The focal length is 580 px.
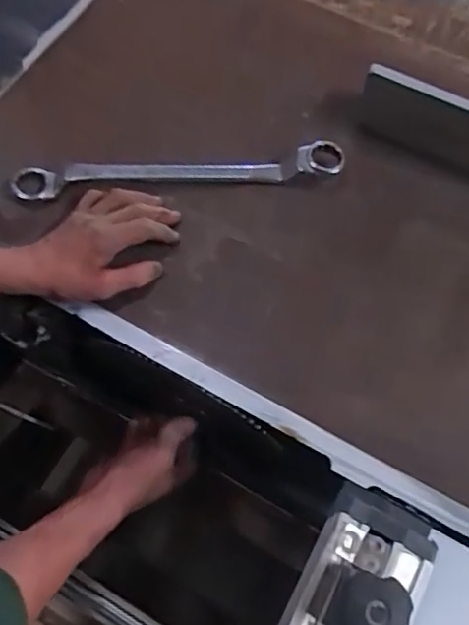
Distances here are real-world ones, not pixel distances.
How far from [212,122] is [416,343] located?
379 mm

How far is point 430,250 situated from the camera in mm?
634

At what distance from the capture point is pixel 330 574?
453 mm

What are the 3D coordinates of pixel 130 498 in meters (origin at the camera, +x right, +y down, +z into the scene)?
(-0.102, 0.181, 0.576)

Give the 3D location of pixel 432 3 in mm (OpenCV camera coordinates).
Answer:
(279, -435, 797)

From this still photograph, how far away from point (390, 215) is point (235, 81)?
0.909ft

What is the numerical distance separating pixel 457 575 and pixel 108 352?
427 mm

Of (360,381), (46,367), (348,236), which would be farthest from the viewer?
(46,367)

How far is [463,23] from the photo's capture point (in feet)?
2.53

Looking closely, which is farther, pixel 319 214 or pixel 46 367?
pixel 46 367

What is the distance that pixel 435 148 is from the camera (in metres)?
0.69

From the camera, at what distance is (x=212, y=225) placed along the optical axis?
0.66m

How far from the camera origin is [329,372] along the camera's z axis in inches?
22.90

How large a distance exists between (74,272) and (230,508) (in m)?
0.44

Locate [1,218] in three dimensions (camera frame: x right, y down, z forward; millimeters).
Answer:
(-272, -111, 682)

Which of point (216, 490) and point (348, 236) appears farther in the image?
point (216, 490)

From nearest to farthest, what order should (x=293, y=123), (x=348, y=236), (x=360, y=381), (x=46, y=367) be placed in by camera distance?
(x=360, y=381), (x=348, y=236), (x=293, y=123), (x=46, y=367)

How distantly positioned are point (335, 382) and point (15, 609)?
332 mm

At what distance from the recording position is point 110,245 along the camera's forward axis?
0.60 meters

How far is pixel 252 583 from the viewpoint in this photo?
3.527 feet

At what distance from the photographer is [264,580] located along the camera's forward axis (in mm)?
1068

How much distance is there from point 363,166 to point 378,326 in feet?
0.69

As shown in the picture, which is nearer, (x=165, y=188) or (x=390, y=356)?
(x=390, y=356)
